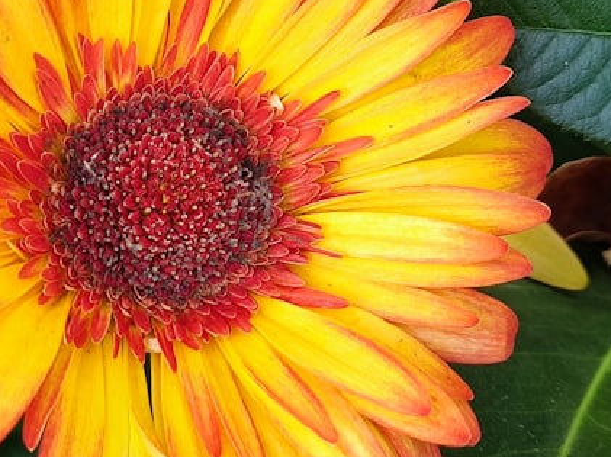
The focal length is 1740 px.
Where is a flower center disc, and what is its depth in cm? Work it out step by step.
Location: (160, 200)
Opposite edges: (47, 221), (273, 177)
Size in pixels = √((273 − 47)² + (221 − 177)²) = 230 px
Real size ≈ 2.8 cm
Depth = focal length × real size / size in pixels = 1740 × 2.8 / 230 = 21.2 cm
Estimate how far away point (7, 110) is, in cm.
19.6
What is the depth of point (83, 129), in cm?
20.9
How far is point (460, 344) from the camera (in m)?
0.194
